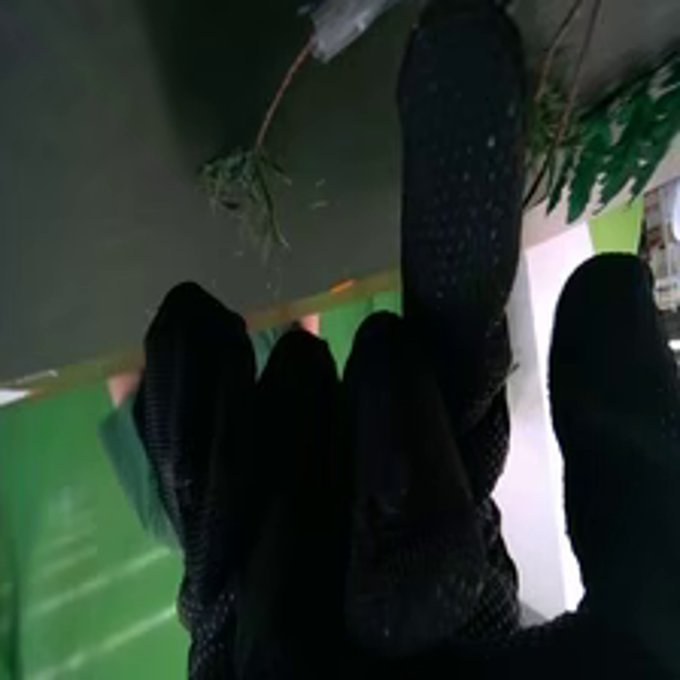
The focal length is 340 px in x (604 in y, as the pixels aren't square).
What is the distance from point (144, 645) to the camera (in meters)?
1.17

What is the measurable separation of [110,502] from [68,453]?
155mm

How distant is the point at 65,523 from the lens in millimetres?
1093

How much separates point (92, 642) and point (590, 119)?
1468 mm

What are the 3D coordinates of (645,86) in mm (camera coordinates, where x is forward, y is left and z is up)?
(141, -125, 58)

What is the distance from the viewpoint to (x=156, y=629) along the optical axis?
3.879 ft

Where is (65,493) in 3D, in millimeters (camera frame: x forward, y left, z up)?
(1097, 898, -282)

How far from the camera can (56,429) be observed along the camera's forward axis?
3.600 ft

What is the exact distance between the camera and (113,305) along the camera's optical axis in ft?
0.61

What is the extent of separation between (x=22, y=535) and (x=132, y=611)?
0.34 metres

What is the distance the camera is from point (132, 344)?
0.27 m

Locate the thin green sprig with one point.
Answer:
(541, 144)

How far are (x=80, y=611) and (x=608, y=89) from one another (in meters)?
1.47

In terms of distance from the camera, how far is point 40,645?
3.475ft

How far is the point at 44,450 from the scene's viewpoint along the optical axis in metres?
1.08
